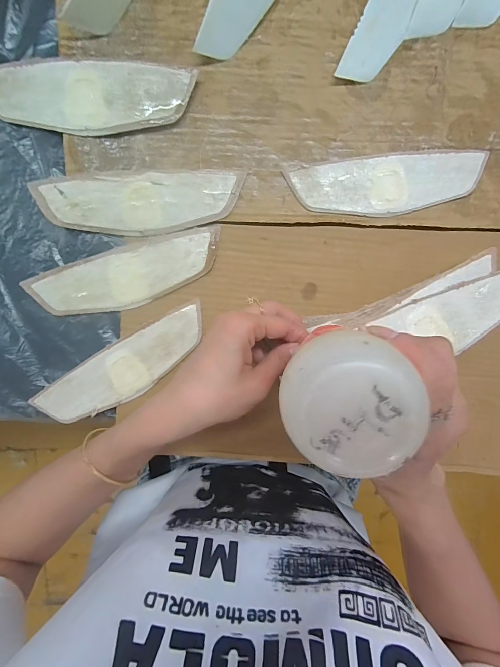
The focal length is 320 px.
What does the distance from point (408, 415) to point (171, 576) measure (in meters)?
0.17

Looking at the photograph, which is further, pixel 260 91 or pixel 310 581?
pixel 260 91

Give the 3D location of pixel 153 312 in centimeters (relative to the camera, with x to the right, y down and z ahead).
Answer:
(-8.8, -1.9, 29.5)

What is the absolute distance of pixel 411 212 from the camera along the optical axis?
11.48 inches

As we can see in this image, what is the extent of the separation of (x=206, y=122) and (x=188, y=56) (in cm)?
5.3

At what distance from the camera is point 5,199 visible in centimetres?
27.9

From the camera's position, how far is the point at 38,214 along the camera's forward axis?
0.28 metres

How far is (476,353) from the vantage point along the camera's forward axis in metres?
0.32

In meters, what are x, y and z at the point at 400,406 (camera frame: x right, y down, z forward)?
(0.063, 0.031, 0.135)

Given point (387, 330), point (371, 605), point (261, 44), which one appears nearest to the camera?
point (387, 330)

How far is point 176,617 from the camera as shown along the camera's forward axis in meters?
0.18

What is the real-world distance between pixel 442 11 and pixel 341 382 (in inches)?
13.31

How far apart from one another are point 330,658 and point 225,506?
0.368 feet

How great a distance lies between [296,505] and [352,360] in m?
0.18

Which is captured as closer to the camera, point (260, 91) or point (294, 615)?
point (294, 615)

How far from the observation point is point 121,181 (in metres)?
0.28

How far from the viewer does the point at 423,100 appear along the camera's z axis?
0.923ft

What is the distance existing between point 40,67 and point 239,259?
21.3 centimetres

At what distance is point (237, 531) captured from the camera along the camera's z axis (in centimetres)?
23.3

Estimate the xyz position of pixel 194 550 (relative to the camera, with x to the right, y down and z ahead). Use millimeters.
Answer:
(-37, 144, 214)

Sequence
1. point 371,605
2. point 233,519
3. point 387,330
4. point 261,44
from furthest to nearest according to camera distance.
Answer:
point 261,44
point 233,519
point 371,605
point 387,330

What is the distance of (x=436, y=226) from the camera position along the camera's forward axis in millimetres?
295

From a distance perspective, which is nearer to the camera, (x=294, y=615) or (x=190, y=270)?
(x=294, y=615)
